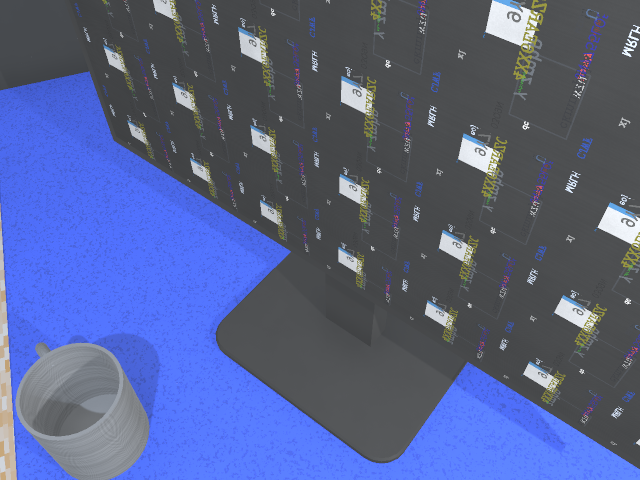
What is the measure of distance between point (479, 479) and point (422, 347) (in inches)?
5.14

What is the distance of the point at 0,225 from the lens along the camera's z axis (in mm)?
1880

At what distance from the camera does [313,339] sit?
64.3 cm

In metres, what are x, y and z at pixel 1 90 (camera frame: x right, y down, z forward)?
(-0.442, -0.208, 0.904)

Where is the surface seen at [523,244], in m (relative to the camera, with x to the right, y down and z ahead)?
(0.123, 0.003, 0.393)

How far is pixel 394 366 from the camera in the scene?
624 millimetres

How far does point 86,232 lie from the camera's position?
744mm

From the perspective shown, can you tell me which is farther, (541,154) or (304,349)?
(304,349)

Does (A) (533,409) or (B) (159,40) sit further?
(A) (533,409)

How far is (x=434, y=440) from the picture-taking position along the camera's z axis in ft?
1.931

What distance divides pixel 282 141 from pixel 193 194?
31.9 centimetres

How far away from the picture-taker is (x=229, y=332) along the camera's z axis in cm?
64.9

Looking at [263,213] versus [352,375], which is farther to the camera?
[352,375]

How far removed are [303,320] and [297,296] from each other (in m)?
0.030

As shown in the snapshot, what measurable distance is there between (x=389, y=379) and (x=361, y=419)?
4.8 centimetres

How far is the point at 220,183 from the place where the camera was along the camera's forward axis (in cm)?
59.3

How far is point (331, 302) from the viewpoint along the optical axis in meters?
0.629
